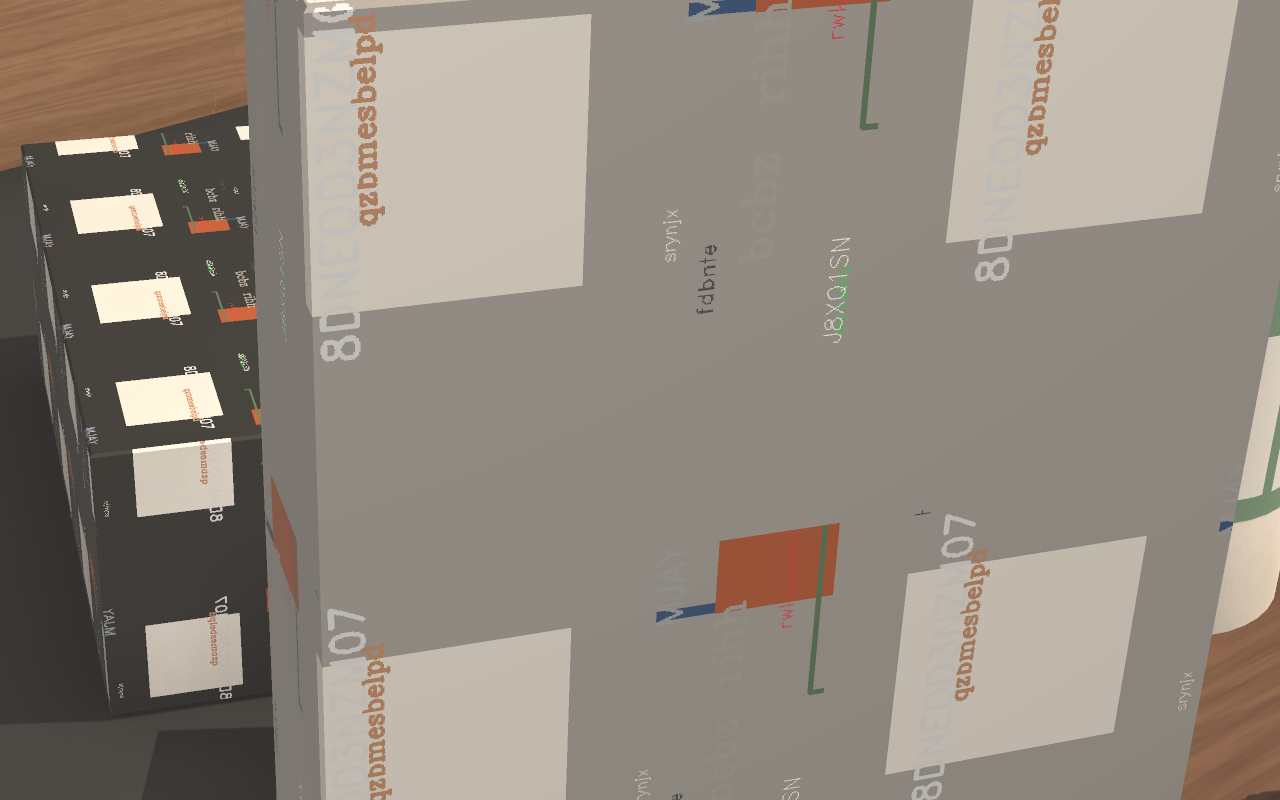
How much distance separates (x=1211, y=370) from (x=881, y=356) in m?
0.074

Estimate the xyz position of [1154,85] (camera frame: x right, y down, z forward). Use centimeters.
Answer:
(9.4, -5.8, 45.1)

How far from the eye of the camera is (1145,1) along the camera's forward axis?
1.447 ft

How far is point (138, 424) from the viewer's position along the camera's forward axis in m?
0.656

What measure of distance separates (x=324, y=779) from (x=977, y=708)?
0.454 ft

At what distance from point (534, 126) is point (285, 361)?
7.1 centimetres

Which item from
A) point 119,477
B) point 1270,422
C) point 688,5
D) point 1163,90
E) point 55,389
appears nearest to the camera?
point 688,5

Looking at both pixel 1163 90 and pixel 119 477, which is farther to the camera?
pixel 119 477

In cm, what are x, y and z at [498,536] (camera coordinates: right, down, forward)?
(-2.6, 2.5, 45.3)

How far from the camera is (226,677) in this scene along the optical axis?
68.8 cm

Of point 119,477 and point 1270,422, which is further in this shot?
point 1270,422

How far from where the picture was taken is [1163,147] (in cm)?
45.8

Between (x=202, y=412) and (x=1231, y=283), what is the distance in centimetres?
29.8

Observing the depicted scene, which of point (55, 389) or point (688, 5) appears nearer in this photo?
point (688, 5)

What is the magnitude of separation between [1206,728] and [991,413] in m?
0.259

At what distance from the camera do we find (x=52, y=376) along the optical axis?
780mm

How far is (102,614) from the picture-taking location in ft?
2.186

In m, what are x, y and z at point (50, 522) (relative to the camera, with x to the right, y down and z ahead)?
(-0.184, 0.038, 0.770)

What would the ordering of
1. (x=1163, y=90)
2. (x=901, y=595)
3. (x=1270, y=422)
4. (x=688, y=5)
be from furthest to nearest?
1. (x=1270, y=422)
2. (x=901, y=595)
3. (x=1163, y=90)
4. (x=688, y=5)

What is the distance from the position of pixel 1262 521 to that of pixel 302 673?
1.155 ft

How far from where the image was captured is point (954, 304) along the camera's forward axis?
46.0 cm

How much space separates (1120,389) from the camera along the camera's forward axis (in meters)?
0.484

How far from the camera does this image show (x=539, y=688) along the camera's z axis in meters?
0.473
